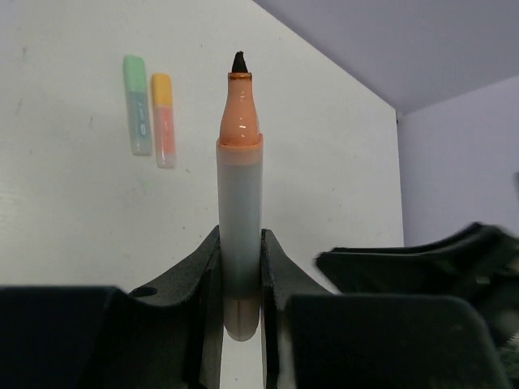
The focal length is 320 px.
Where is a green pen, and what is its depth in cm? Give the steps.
Pixel: (135, 83)
Edge pixels: (133, 55), (142, 154)
Span in the image = sqrt((142 - 133)^2 + (154 - 55)^2) = 99 px
Actual span: about 11.9 cm
Distance from the camera = focal length * actual span / span in the image = 320 * 11.9 / 99 = 38.5 cm
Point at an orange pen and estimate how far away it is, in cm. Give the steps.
Pixel: (160, 81)
Edge pixels: (160, 73), (166, 168)
Span in the image = sqrt((166 - 160)^2 + (168 - 73)^2) = 95 px
Actual span: about 12.0 cm
Distance from the camera = focal length * actual span / span in the image = 320 * 12.0 / 95 = 40.4 cm
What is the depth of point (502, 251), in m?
0.176
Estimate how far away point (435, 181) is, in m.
0.816
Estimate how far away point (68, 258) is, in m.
0.316
